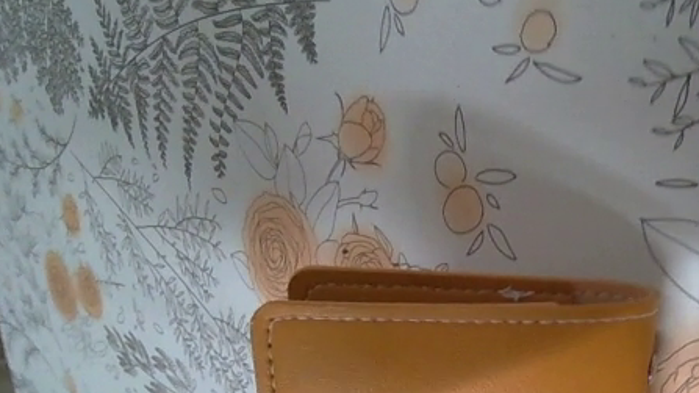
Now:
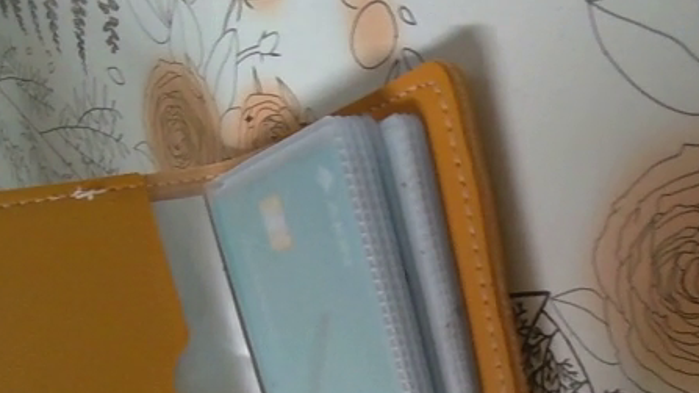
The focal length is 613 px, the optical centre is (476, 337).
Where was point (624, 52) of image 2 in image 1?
[668, 260]
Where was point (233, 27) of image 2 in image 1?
[336, 180]
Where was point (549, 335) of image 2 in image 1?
out of view
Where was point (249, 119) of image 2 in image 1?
[345, 251]
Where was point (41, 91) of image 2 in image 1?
[142, 194]
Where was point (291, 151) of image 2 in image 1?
hidden
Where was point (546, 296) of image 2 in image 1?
out of view
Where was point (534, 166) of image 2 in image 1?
hidden
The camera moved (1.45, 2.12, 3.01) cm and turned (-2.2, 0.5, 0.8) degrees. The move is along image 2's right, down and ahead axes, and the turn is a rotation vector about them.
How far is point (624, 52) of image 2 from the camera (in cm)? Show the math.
In image 1: (668, 260)
Lens distortion: small
Corrected for the turn = (668, 260) rotated by (2.2, -0.5, -0.8) degrees = (662, 234)
Parallax in y = 234 − 52 = 182 px
Pixels from centre = 234 − 337 = -103 px
Depth = (focal length × move down − pixels from centre × move ahead) / parallax = (613 × 2.12 − (-103) × 3.01) / 182 = (1299.56 − (-310.03)) / 182 = 1609.59 / 182 = 8.8 cm
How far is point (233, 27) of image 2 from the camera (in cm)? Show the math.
In image 1: (336, 180)
Lens distortion: small
Corrected for the turn = (336, 180) rotated by (2.2, -0.5, -0.8) degrees = (326, 156)
Parallax in y = 156 − 27 = 129 px
Pixels from centre = 156 − 337 = -181 px
Depth = (focal length × move down − pixels from centre × move ahead) / parallax = (613 × 2.12 − (-181) × 3.01) / 129 = (1299.56 − (-544.81)) / 129 = 1844.37 / 129 = 14.3 cm
